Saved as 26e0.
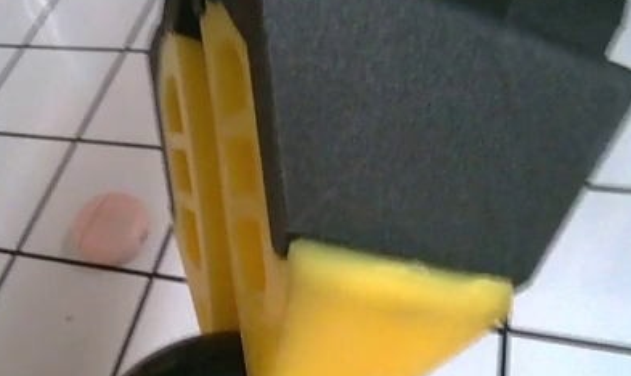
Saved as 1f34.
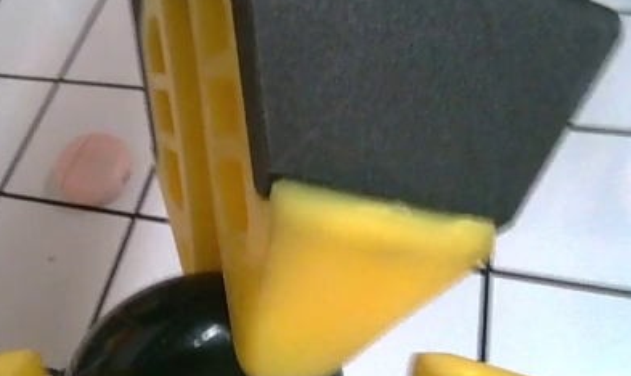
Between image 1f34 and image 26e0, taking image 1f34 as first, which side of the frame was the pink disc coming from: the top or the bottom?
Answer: the top
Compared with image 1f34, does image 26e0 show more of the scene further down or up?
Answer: up
